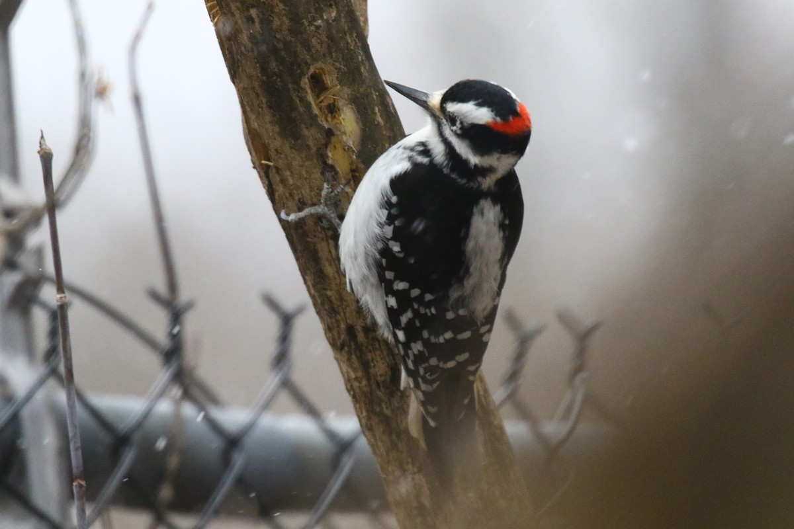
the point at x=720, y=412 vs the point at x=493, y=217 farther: The point at x=493, y=217.
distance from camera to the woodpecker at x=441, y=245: 501 millimetres.
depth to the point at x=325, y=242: 464 millimetres.
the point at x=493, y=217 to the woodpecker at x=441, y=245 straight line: 30 millimetres.
